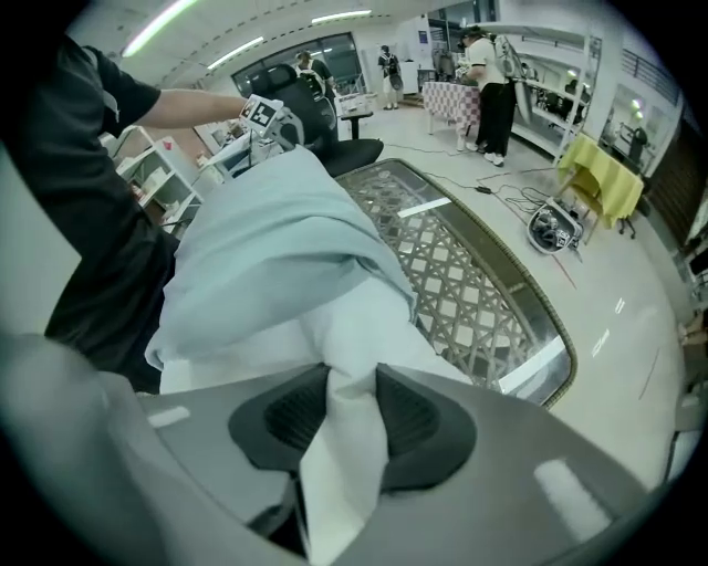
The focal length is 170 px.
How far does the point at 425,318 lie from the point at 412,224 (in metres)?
0.184

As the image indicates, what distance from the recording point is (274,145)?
118.1 centimetres

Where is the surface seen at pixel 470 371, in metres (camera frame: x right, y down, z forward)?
(0.151, 0.113, 0.172)

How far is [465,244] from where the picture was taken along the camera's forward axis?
253 millimetres

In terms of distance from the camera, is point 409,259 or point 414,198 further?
point 414,198

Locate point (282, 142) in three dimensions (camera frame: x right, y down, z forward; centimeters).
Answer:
(-44.1, -89.5, 81.7)

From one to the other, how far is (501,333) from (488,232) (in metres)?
0.174

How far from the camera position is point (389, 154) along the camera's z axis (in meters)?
1.772

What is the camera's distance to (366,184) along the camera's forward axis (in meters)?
0.398

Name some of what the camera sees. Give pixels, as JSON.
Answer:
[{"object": "white fabric", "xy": [349, 431]}, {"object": "pillowcase", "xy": [266, 254]}]

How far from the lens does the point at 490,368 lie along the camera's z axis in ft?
0.542

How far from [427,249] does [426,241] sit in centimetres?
1.8

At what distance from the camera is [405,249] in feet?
0.928

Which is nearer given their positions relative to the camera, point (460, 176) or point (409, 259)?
point (409, 259)

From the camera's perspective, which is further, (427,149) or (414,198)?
(427,149)

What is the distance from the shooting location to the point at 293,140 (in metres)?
0.868

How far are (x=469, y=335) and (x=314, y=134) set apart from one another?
4.706 feet

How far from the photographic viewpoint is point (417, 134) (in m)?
1.948
